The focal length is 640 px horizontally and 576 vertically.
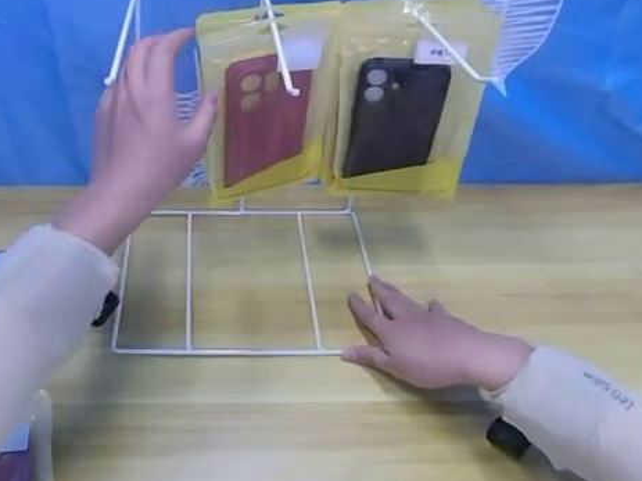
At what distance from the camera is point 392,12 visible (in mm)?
515

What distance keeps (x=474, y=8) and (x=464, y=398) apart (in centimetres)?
36.1

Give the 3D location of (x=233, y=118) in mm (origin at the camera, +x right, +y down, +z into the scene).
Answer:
(-73, -114, 534)

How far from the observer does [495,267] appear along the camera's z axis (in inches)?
28.19

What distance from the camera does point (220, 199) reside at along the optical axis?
2.009 ft

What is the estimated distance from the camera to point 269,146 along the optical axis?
1.922 feet

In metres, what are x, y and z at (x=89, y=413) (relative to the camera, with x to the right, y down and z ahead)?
(-0.195, 0.163, 0.527)

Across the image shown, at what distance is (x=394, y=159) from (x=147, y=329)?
0.293 meters

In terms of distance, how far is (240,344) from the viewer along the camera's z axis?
1.958 feet

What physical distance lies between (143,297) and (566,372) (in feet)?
1.224

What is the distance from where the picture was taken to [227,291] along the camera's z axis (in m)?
0.646

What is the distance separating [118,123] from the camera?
0.407 metres

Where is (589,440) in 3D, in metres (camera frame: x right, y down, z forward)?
(0.171, 0.144, 0.464)

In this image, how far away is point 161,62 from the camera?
41.1 centimetres

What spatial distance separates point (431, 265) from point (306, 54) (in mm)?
296

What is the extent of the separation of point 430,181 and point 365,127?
9.1 cm

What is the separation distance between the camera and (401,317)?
59.4 cm
